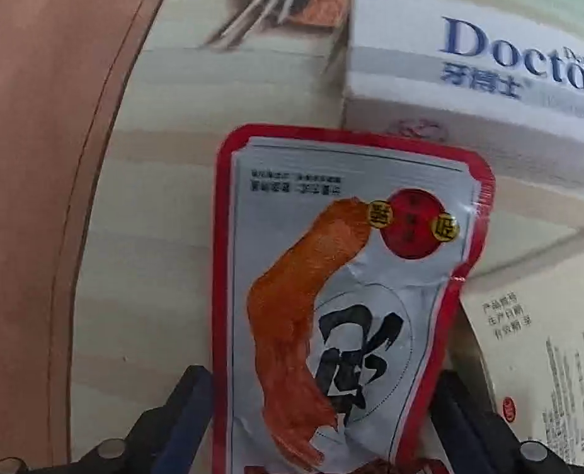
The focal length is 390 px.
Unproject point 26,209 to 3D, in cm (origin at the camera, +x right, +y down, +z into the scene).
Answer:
(-10.8, -1.3, 13.1)

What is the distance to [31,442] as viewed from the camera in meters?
0.112

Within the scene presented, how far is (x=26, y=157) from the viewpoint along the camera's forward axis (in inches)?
5.36

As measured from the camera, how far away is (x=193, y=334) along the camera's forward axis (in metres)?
0.117

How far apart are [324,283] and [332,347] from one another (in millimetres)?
17

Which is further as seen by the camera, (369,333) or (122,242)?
(122,242)

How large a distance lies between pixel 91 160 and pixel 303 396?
11.4 centimetres

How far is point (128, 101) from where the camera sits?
5.38 inches

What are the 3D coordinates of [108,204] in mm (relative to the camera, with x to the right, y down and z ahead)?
(-66, -13, 128)

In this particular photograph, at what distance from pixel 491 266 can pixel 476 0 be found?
123 millimetres

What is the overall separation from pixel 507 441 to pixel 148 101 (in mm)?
157

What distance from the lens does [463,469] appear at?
7.3 cm

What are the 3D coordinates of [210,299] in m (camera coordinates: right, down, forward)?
(-0.026, 0.020, 0.119)

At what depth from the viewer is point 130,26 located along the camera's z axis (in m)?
0.146

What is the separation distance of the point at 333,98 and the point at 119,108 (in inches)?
3.24

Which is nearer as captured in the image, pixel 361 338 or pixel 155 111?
pixel 361 338

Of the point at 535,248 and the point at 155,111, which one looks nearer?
the point at 535,248

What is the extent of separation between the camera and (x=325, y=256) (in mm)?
96

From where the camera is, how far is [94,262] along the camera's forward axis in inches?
4.90

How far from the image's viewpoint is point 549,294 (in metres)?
0.099

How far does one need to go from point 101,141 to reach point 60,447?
0.118m
